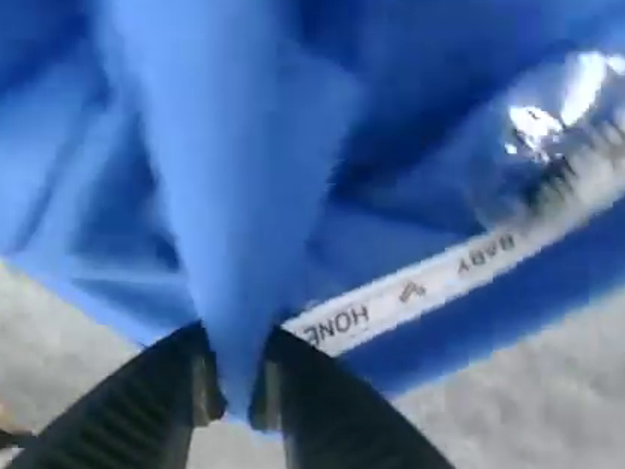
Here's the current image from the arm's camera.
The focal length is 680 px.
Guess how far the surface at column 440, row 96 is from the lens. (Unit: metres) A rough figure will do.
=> About 0.14 m
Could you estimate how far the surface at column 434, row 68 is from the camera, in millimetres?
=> About 140 mm
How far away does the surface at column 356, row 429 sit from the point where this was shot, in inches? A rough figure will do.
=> About 4 in
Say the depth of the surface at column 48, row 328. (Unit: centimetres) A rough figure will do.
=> About 21 cm
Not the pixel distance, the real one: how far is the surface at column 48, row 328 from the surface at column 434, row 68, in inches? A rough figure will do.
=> About 6 in
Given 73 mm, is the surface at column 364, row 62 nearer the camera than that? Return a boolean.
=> False
